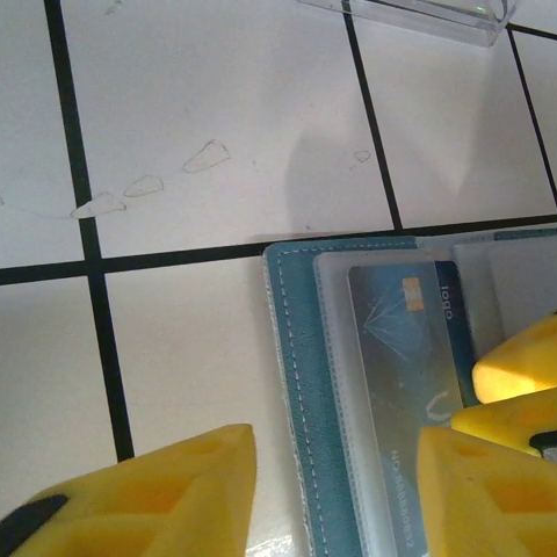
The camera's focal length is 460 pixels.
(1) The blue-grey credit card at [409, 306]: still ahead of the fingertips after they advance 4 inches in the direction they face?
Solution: no
